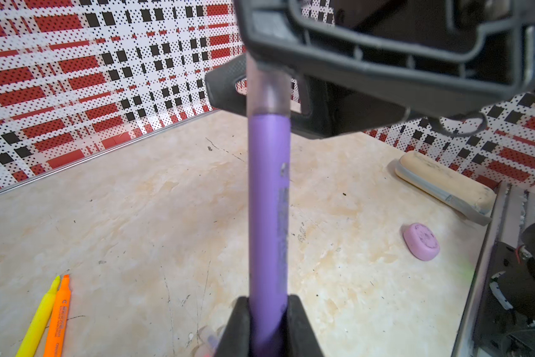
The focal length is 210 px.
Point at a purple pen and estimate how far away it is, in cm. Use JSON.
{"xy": [268, 213], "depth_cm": 6.7}
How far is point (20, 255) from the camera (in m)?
0.33
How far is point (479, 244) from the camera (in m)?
0.38
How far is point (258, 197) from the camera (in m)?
0.07
